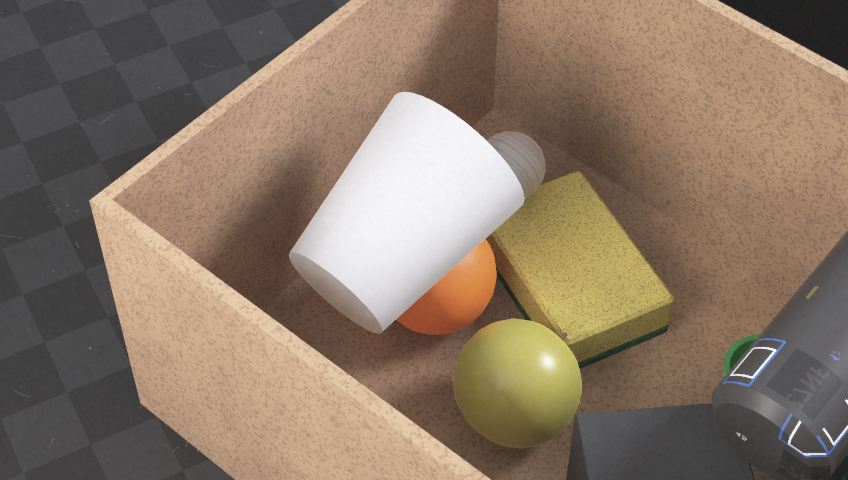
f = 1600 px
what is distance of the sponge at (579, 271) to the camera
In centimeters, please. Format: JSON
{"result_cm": 87.8}
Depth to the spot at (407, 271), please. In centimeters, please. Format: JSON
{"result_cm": 77.6}
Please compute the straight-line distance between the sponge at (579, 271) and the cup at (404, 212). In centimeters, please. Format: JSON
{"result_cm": 14.6}
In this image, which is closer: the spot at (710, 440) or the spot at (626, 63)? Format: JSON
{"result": "spot at (710, 440)"}
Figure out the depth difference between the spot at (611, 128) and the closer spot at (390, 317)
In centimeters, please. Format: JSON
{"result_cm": 14.4}
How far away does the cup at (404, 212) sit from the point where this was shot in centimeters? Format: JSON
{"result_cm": 77.2}
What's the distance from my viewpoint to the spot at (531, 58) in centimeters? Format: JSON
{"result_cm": 94.0}
